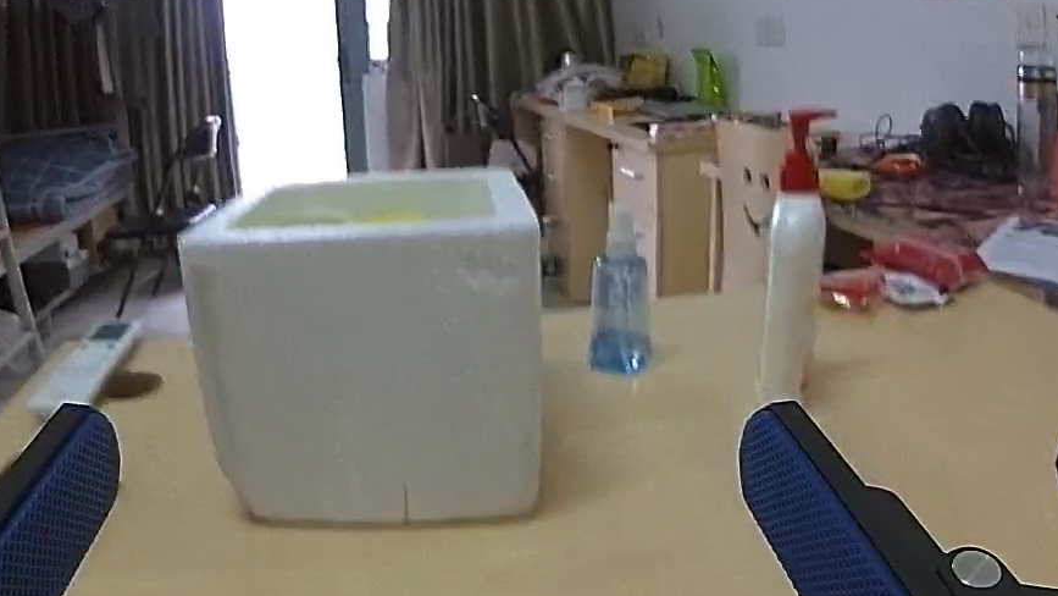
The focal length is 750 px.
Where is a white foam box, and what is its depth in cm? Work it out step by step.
Pixel: (367, 358)
Opposite edges: (194, 356), (542, 343)
Size in pixels = sqrt((542 - 194)**2 + (356 - 343)**2) = 348 px
True size ~ 17.0 cm
Depth = focal length * true size / size in pixels = 750 * 17.0 / 348 = 36.6 cm
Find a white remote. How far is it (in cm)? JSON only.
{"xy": [87, 364], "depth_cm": 54.9}
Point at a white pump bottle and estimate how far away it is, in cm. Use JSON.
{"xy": [791, 272], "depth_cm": 42.5}
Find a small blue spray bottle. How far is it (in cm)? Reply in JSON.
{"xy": [619, 302], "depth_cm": 53.5}
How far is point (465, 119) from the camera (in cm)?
365.7
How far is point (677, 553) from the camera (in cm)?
32.6
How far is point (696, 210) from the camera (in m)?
1.810
